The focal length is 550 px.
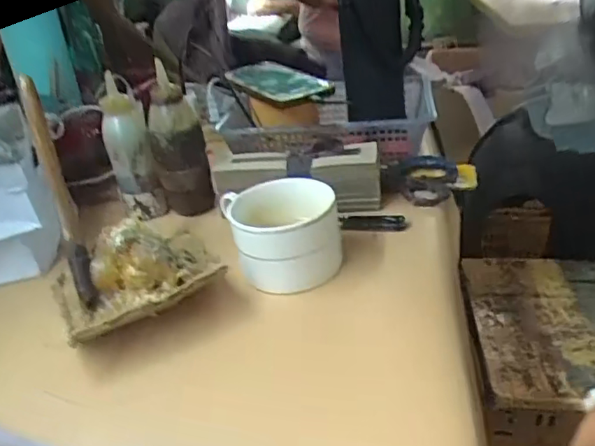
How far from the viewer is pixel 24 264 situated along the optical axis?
492mm

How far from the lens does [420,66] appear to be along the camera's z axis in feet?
4.783

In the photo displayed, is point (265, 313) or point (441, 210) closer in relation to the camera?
point (265, 313)

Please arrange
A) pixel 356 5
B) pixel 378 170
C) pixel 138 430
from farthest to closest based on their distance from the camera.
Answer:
1. pixel 356 5
2. pixel 378 170
3. pixel 138 430

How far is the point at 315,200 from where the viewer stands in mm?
451

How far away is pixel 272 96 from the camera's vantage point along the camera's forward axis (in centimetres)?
62.6

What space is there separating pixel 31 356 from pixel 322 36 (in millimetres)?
1515

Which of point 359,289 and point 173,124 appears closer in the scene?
point 359,289

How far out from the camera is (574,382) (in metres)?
0.505

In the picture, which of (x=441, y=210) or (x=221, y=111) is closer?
(x=441, y=210)

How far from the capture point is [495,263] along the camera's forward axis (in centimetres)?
69.9

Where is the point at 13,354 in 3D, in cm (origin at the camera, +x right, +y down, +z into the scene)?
(-19.9, 9.2, 40.2)

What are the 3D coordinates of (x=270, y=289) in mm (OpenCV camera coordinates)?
(-21, 53, 439)

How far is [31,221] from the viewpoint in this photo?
1.551ft

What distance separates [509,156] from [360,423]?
51.6 centimetres

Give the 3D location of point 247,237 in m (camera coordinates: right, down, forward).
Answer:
(-0.038, 0.011, 0.418)

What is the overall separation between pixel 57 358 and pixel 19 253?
5.51 inches

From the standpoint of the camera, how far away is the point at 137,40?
81.7 cm

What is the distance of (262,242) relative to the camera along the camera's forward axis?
413 millimetres

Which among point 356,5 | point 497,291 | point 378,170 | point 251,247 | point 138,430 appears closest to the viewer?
point 138,430

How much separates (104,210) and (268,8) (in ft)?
5.445

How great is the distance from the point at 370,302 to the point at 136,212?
25.7 centimetres

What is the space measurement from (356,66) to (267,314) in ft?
1.426
